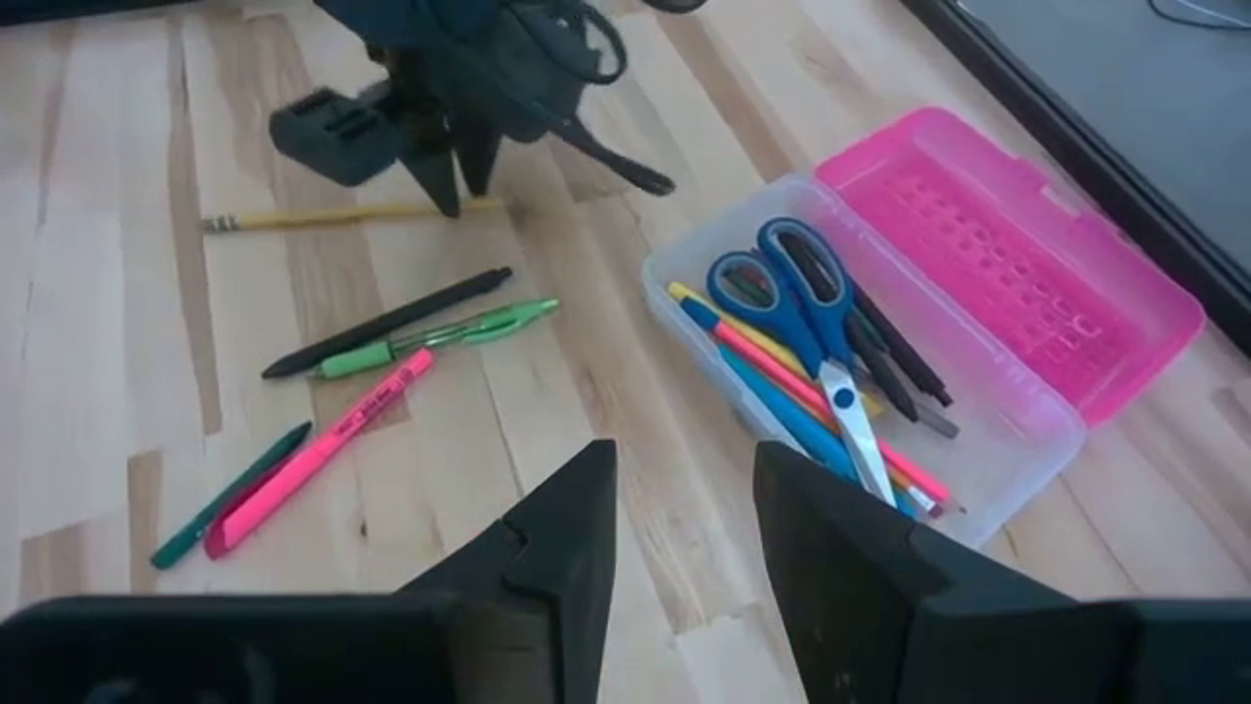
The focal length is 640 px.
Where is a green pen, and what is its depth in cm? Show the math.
Location: (440, 337)
Edges: (315, 374), (557, 305)
Apparent size = sqrt((557 - 315)^2 + (374 - 305)^2) = 252 px
True size: about 13.6 cm
Depth = focal length * true size / apparent size = 640 * 13.6 / 252 = 34.5 cm
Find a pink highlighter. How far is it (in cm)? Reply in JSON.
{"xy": [323, 450], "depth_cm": 31.4}
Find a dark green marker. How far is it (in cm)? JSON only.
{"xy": [225, 497], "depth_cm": 30.2}
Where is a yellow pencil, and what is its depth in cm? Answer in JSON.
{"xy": [323, 218], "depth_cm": 39.2}
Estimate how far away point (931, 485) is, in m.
0.323
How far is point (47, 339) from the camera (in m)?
0.339
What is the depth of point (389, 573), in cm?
29.4
